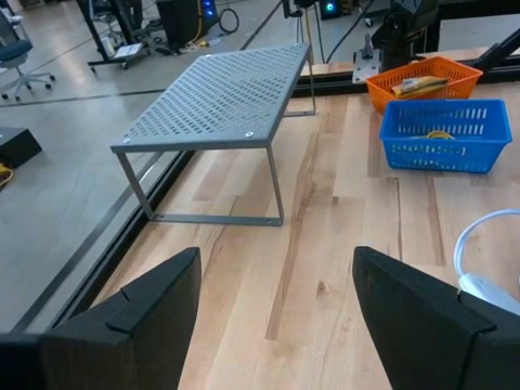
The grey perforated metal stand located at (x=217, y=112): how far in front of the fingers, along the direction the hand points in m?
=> The gripper's remaining advance to be level with the grey perforated metal stand located at (x=217, y=112) is 0.381 meters.
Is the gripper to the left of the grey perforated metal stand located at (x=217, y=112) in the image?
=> No.
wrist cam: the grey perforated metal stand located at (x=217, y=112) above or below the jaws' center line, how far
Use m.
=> To line the gripper up with the grey perforated metal stand located at (x=217, y=112) in its own frame, it must move 0.004 meters up.
